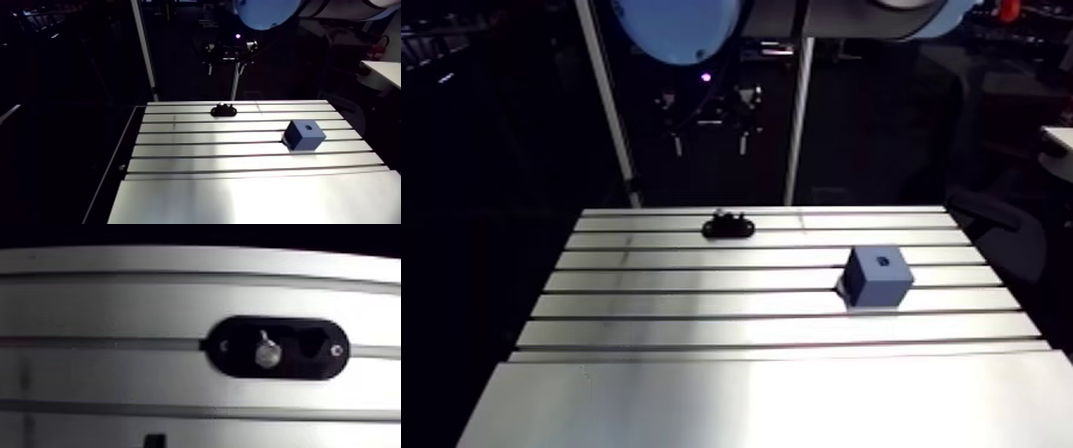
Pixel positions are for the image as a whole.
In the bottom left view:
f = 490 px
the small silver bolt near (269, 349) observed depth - 30.6 centimeters
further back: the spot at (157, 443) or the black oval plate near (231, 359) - the black oval plate near (231, 359)
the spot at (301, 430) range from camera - 35.8 centimeters
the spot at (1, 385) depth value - 36.3 centimeters
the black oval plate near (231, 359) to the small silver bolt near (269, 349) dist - 4.9 centimeters
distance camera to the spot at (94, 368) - 36.2 centimeters
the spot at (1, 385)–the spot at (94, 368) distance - 7.8 centimeters
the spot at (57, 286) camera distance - 36.2 centimeters
